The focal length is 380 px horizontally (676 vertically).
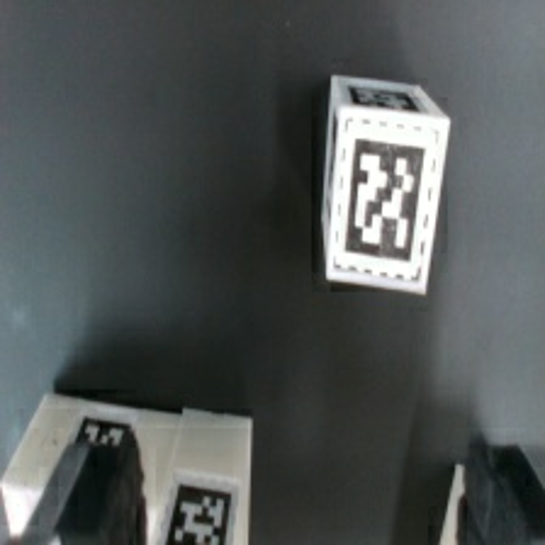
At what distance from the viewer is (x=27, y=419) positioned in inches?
6.94

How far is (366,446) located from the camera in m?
0.17

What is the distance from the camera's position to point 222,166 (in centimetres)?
14.5

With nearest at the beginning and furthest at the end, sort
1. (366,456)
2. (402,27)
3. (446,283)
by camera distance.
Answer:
(402,27), (446,283), (366,456)

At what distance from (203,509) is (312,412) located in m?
0.05

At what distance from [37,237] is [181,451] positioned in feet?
0.25

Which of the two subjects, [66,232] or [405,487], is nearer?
[66,232]

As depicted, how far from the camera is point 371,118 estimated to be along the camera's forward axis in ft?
0.36

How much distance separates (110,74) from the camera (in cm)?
13.9

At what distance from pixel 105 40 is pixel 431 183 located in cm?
11.3

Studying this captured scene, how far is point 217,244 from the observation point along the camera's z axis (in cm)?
15.3

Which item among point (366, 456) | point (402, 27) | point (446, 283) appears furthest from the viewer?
point (366, 456)

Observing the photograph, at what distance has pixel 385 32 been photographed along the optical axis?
0.13 m

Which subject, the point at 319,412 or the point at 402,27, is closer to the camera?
the point at 402,27

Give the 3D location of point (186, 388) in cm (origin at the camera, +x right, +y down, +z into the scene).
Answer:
(-4.0, 3.0, 16.9)

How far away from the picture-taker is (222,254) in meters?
0.15

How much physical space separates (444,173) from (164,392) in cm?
12.5

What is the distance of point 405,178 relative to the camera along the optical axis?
11.3 centimetres

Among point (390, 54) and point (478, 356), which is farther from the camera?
point (478, 356)

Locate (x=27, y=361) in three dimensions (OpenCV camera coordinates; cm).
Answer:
(-10.9, 2.3, 16.9)

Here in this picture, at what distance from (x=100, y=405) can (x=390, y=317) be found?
127 millimetres

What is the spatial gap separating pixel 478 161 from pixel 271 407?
0.10 m

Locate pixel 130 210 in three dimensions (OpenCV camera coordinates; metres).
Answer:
(-0.057, -0.013, 0.151)
